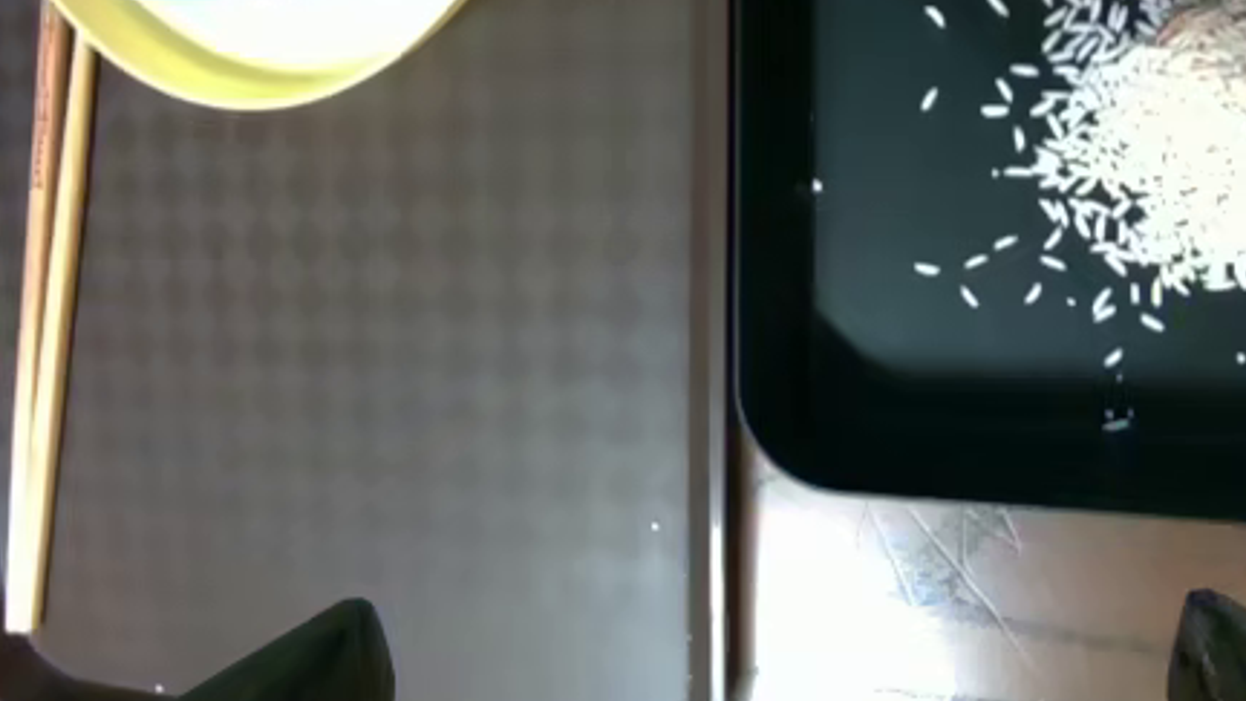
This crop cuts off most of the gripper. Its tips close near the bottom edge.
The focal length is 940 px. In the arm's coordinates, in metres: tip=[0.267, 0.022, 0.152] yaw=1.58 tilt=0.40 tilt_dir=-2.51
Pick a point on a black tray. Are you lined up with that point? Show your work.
Black tray: at (915, 396)
Going straight down, the gripper lands at: (910, 402)
Offset right in the image ~ 0.002 m
Offset up in the image ~ 0.002 m
Image right, in the arm's axes = (cos(yaw), sin(yaw)) = (cos(1.58), sin(1.58)) = (-0.009, 1.000)
Image up, in the arm's axes = (-sin(yaw), cos(yaw)) = (-1.000, -0.009)
Move = offset right * image right + offset up * image up = 0.002 * (-0.009, 1.000) + 0.002 * (-1.000, -0.009) = (-0.002, 0.002) m
New position = tip + move = (0.267, 0.022) + (-0.002, 0.002) = (0.265, 0.024) m
Length of the move = sqrt((-0.002)**2 + 0.002**2) = 0.003 m
Lined up (within 0.02 m)? 0.003 < 0.02, so yes
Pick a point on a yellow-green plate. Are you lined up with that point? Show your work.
Yellow-green plate: at (151, 38)
Going straight down, the gripper lands at: (910, 402)
Offset right in the image ~ -0.231 m
Offset up in the image ~ 0.105 m
Image right, in the arm's axes = (cos(yaw), sin(yaw)) = (cos(1.58), sin(1.58)) = (-0.009, 1.000)
Image up, in the arm's axes = (-sin(yaw), cos(yaw)) = (-1.000, -0.009)
Move = offset right * image right + offset up * image up = -0.231 * (-0.009, 1.000) + 0.105 * (-1.000, -0.009) = (-0.103, -0.232) m
New position = tip + move = (0.267, 0.022) + (-0.103, -0.232) = (0.164, -0.210) m
Length of the move = sqrt((-0.103)**2 + (-0.232)**2) = 0.254 m
Lined up (within 0.02 m)? 0.254 >= 0.02, so no
